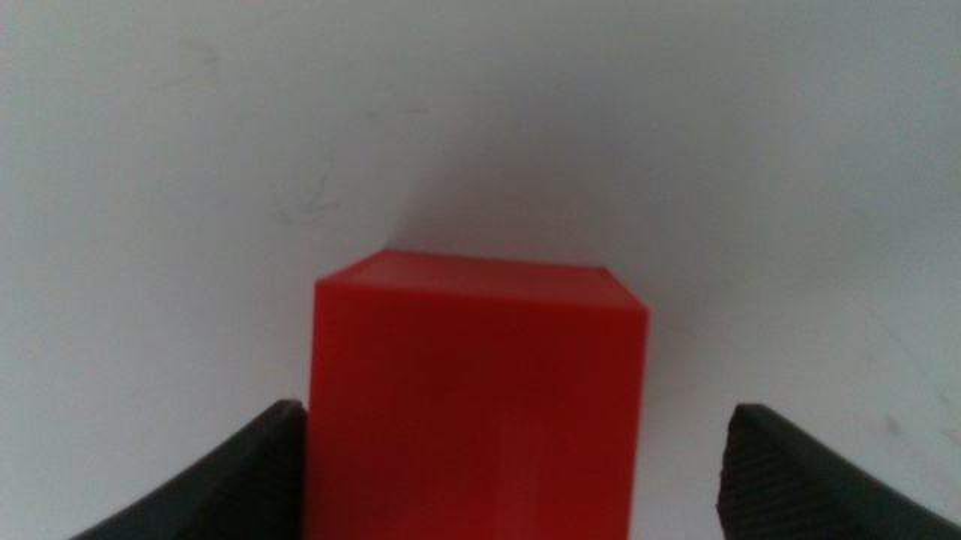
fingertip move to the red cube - left by 0 in, up by 1 in, back by 0 in
